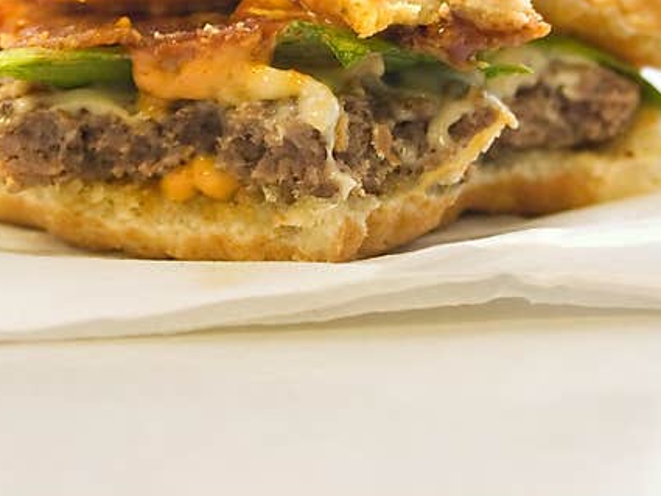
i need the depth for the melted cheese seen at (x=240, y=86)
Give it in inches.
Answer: 11.0 in
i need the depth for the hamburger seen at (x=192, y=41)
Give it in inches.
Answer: 11.1 in
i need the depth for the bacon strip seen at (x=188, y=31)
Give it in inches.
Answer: 11.2 in
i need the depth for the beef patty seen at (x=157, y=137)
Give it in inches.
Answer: 11.2 in
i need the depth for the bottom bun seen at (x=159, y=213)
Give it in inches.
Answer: 11.2 in
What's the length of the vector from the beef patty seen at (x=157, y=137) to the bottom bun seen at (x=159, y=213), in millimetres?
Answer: 10 mm
